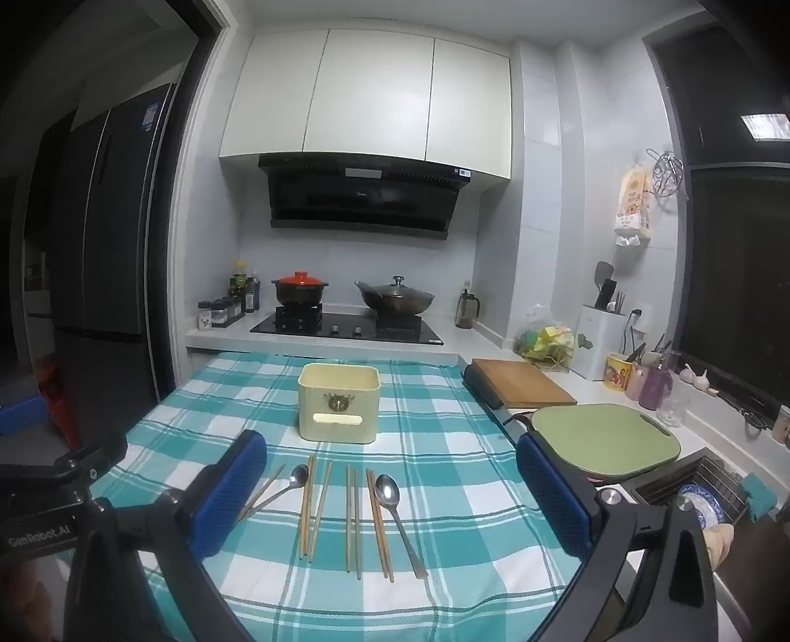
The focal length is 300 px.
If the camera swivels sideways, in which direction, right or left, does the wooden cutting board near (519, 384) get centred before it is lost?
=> right
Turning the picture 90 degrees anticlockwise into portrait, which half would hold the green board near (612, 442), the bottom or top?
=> top
